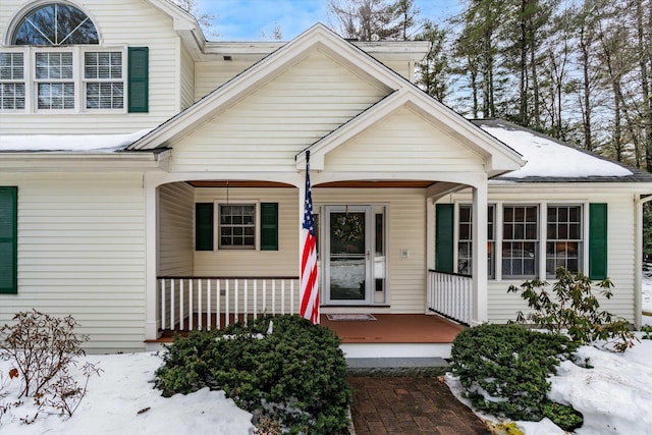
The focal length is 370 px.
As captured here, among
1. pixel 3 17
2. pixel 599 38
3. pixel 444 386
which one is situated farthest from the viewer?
pixel 599 38

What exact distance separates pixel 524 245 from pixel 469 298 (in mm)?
2329

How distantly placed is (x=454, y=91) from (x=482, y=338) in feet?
51.0

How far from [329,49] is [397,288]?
186 inches

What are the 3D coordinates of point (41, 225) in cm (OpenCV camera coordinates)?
(-455, 13, 588)

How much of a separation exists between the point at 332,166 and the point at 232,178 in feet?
5.11

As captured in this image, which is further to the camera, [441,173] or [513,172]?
[513,172]

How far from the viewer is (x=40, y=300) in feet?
19.2

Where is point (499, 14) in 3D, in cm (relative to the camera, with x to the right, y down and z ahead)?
(750, -875, 1588)

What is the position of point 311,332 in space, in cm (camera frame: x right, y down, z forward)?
(-19, 147, 469)

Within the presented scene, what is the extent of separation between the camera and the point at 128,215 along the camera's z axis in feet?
19.2

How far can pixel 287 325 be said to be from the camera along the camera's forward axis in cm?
481

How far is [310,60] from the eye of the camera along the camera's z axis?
6.05 meters

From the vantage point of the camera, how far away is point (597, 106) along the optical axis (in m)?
16.0

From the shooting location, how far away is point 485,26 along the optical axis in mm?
16000

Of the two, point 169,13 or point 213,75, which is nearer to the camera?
point 169,13

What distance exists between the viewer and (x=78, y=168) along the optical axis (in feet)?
17.8

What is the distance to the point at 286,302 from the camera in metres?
7.27

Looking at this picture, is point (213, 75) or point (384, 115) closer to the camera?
point (384, 115)

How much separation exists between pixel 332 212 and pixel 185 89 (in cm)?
373

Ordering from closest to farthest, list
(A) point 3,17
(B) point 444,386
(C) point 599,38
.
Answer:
1. (B) point 444,386
2. (A) point 3,17
3. (C) point 599,38

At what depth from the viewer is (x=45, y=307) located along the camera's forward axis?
5852 mm

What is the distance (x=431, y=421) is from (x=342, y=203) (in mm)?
4513
